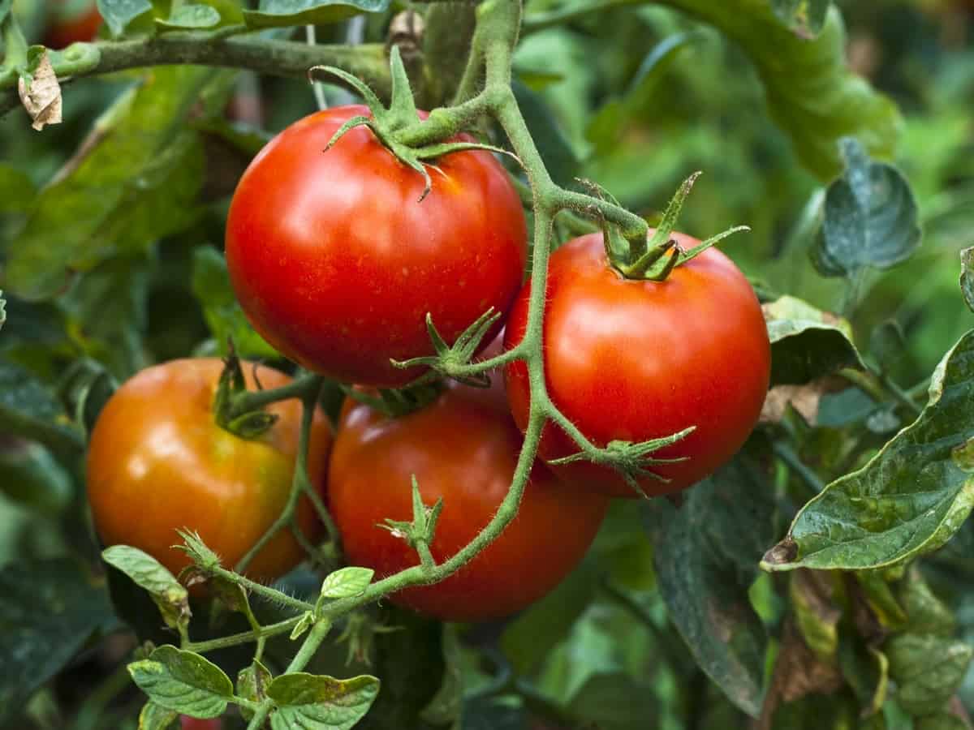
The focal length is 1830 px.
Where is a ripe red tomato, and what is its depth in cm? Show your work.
Position in the image: (369, 249)
Opposite edges: (226, 240), (524, 258)
Size in the image = √((524 - 226)² + (258 - 240)²) = 299 px
True size ≈ 6.9 cm
Distance from the camera = focal length · true size / size in the image = 1830 · 6.9 / 299 = 42.2 cm
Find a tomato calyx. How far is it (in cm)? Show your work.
Position in the image: (398, 120)
Opposite edges: (312, 67), (510, 152)
Size in the image = √((510 - 312)² + (152 - 67)²) = 215 px
True size ≈ 5.0 cm
Distance from the camera = focal length · true size / size in the image = 1830 · 5.0 / 215 = 42.6 cm
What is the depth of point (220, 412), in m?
0.490
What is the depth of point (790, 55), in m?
0.625
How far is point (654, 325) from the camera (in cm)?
41.2
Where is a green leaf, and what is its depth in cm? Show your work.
Position in the image: (717, 575)
Opposite edges: (710, 478), (737, 706)
Size in the image = √((737 - 710)² + (706 - 478)²) = 230 px
True size ≈ 6.4 cm
Distance from the camera = focal length · true size / size in the image = 1830 · 6.4 / 230 = 50.9 cm
